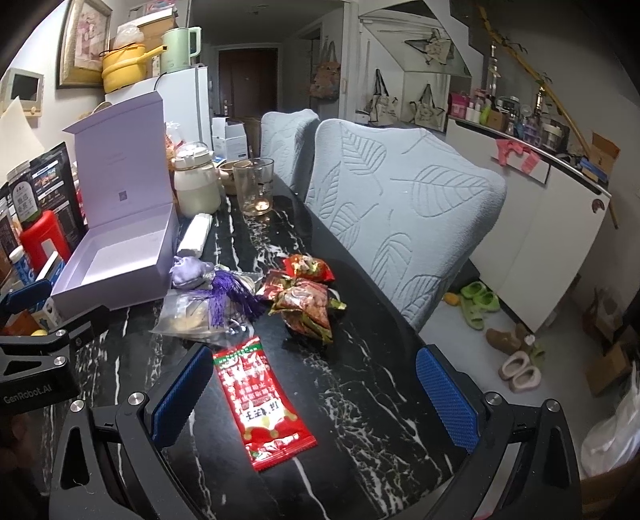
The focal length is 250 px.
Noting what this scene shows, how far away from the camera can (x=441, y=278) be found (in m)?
0.290

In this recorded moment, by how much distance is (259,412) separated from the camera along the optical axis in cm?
19.1

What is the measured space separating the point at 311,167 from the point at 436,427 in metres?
0.653

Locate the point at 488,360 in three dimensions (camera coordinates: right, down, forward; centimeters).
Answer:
(91.1, 46.2, 100.2)

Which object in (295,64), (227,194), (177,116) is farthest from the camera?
(295,64)

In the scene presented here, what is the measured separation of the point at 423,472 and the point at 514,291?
146.1 cm

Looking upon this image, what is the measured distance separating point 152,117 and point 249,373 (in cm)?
48.0

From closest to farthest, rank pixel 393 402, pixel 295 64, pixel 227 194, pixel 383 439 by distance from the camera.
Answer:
pixel 383 439 < pixel 393 402 < pixel 227 194 < pixel 295 64

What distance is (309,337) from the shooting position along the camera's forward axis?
269 mm

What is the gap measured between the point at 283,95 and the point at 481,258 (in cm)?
346.6

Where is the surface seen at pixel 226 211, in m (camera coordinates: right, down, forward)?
(-0.197, -0.135, 0.510)

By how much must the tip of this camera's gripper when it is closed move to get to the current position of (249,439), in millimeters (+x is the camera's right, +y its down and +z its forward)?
(-57, 106, 42)

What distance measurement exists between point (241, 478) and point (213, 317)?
0.161 m

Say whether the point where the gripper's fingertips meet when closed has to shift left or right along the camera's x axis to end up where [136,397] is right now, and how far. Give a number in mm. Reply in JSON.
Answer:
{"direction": "left", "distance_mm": 63}

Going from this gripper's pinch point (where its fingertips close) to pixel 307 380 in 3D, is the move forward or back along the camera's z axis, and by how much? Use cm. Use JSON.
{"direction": "forward", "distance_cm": 9.9}

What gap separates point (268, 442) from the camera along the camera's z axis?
170mm

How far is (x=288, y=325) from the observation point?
0.921 feet

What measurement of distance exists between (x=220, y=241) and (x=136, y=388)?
0.288m

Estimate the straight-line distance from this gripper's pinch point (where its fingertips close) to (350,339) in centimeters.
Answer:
15.0

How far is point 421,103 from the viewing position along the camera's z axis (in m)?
1.786

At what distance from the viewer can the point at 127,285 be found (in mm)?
266

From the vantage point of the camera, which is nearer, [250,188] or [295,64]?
[250,188]

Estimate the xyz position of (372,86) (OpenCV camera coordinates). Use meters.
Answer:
(0.475, -1.552, 1.577)

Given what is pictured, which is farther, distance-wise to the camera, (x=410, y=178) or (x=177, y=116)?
(x=177, y=116)

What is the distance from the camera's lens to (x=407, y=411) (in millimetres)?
200

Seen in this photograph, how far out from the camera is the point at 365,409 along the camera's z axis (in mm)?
204

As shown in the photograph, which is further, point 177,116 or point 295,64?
point 295,64
